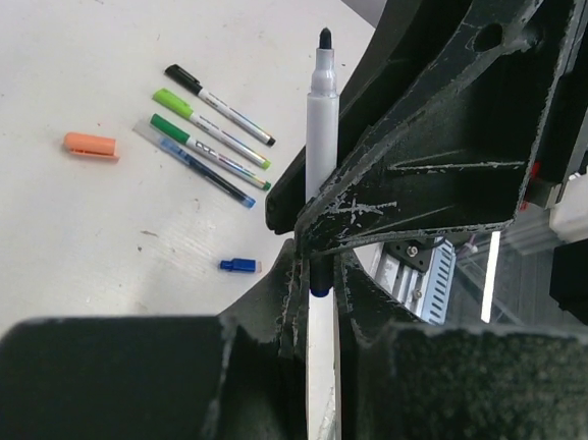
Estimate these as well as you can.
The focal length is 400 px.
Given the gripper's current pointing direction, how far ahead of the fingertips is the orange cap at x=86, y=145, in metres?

0.176 m.

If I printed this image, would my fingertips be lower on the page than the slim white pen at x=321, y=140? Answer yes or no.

Yes.

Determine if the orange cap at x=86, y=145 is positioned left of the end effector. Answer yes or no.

Yes.

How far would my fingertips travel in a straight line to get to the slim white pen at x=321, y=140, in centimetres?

4.9 cm.

